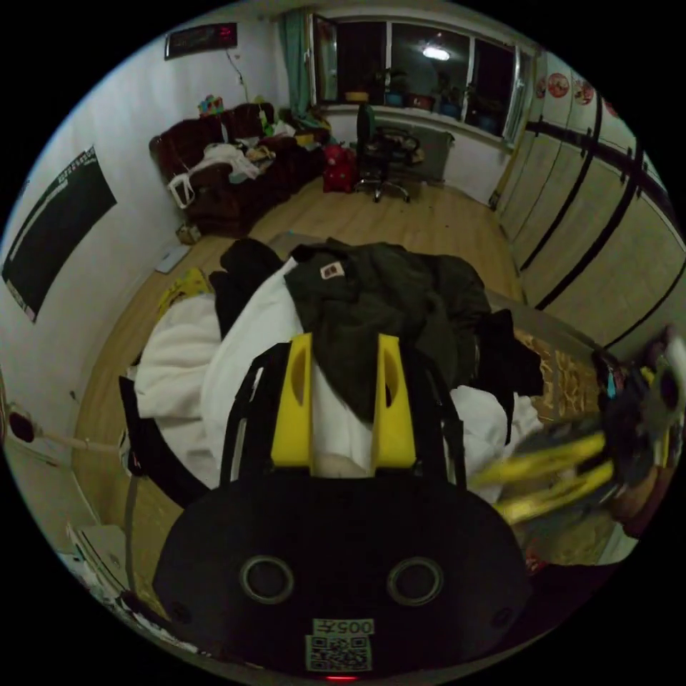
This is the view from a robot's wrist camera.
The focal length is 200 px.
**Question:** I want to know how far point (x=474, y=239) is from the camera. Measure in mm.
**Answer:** 2019

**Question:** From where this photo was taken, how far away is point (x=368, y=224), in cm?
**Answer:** 200.2

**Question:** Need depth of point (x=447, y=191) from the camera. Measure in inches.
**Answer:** 107.4

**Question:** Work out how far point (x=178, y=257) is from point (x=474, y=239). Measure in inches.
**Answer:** 149.5

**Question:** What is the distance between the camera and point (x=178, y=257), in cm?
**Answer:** 190.2

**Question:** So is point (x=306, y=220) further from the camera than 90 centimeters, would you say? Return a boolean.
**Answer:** true

